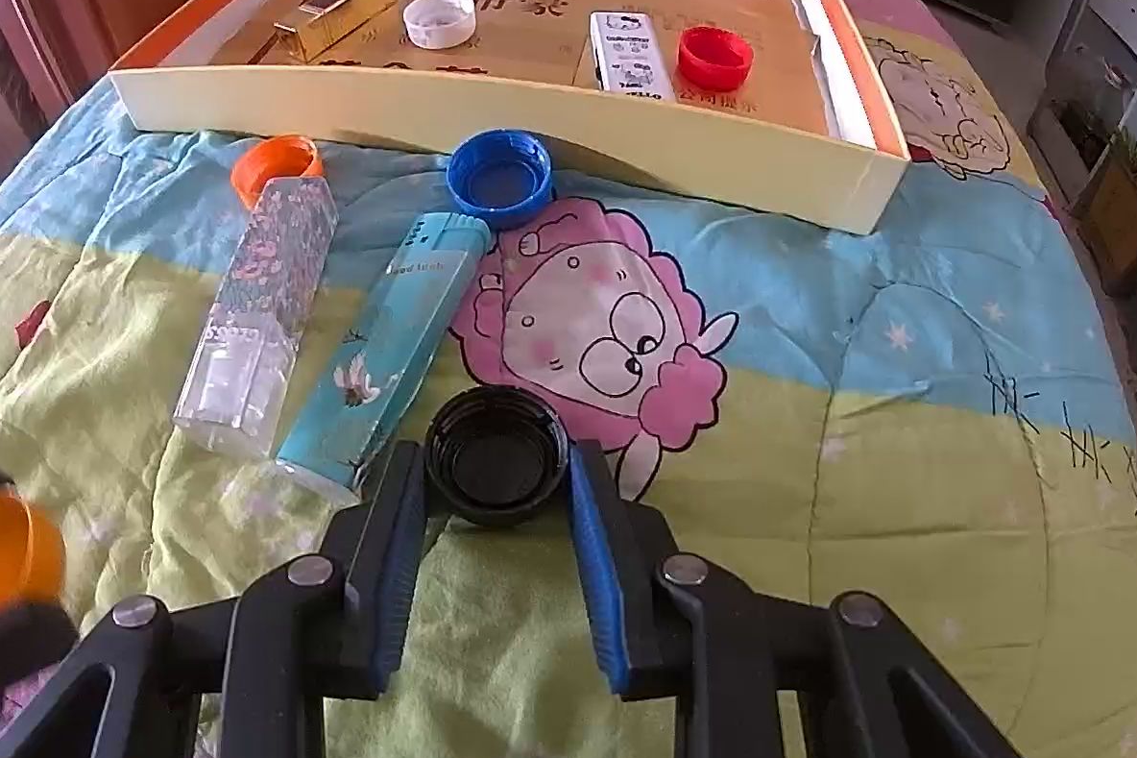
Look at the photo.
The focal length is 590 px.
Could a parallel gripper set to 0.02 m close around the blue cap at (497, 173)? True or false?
false
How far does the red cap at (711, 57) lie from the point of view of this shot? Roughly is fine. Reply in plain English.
The camera is separated from the red cap at (711, 57) by 22 cm.
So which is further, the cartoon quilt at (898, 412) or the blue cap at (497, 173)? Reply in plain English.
Seen from the camera, of the cartoon quilt at (898, 412) and the blue cap at (497, 173) the further one is the blue cap.
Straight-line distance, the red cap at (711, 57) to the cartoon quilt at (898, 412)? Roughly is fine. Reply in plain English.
As the crow flies, the red cap at (711, 57) to the cartoon quilt at (898, 412) is 16 cm.
